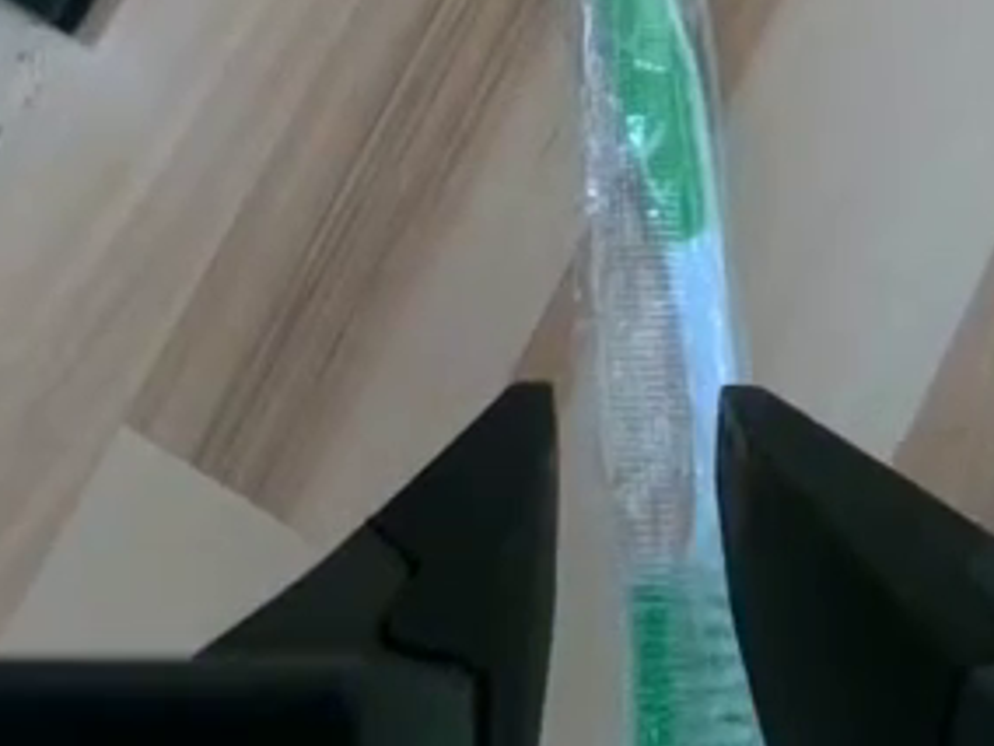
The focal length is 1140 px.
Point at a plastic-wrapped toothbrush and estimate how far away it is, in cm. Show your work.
Position in the image: (656, 358)
Edge pixels: (589, 234), (718, 223)
Size in pixels = √((718 - 589)² + (234 - 223)²) = 129 px
Actual size ≈ 1.6 cm
Depth = focal length × actual size / size in pixels = 1140 × 1.6 / 129 = 14.1 cm
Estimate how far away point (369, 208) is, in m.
0.15
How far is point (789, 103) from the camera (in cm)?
13.9
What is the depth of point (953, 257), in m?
0.13
